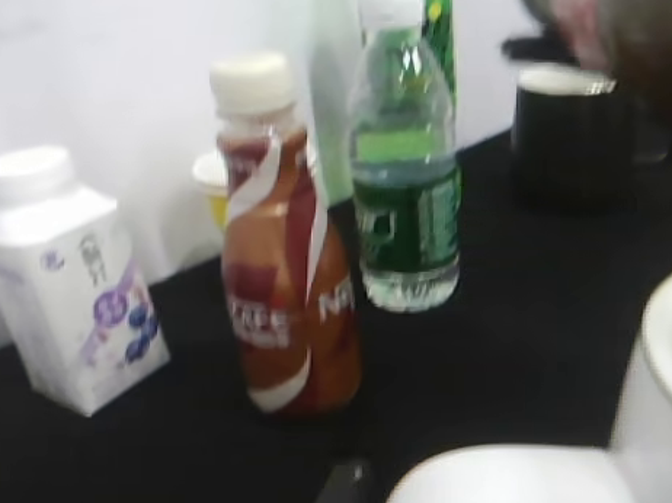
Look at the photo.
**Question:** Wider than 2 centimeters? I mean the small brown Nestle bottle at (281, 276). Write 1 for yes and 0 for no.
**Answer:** 1

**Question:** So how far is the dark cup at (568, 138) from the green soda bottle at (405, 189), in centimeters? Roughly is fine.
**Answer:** ~18 centimeters

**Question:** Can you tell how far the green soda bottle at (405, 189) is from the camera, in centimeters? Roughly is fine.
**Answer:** ~37 centimeters

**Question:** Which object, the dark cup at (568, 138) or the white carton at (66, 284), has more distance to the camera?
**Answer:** The dark cup

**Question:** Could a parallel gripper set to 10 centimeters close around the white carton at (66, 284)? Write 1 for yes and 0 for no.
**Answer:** 1

